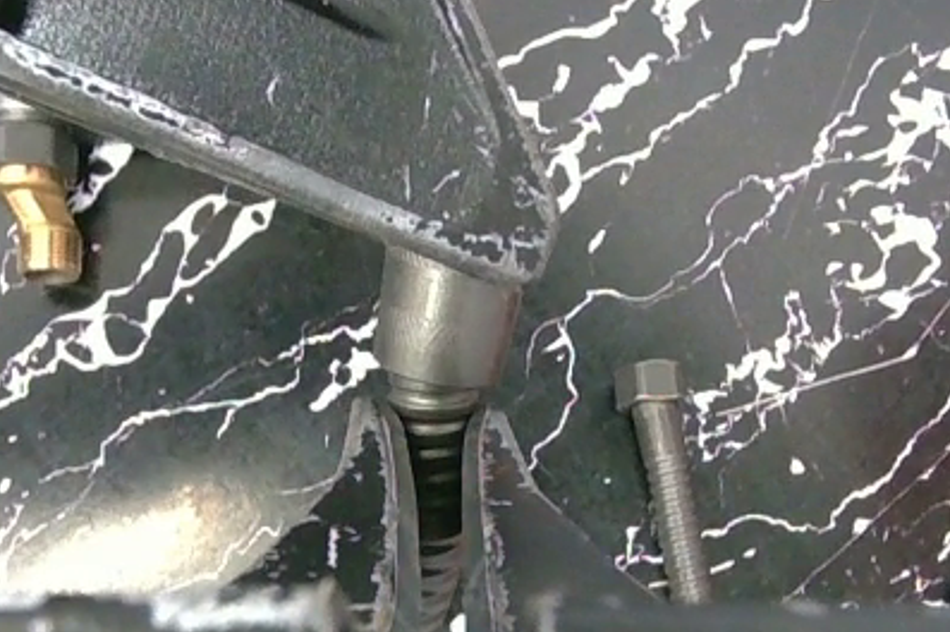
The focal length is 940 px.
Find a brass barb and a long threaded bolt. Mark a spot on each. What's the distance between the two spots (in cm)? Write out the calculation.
Brass barb: pixel (29, 190), depth ≈ 30.7 cm
Long threaded bolt: pixel (652, 381), depth ≈ 29.5 cm
Gap in the image plane ≈ 21.1 cm
Depth gap = 30.7 − 29.5 = 1.2 cm
Straight-line distance = √(gap in the image plane² + depth gap²) = √(21.1² + 1.2²) = 21.1 cm
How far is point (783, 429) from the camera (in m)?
0.314
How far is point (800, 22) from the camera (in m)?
0.374
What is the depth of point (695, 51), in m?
0.367
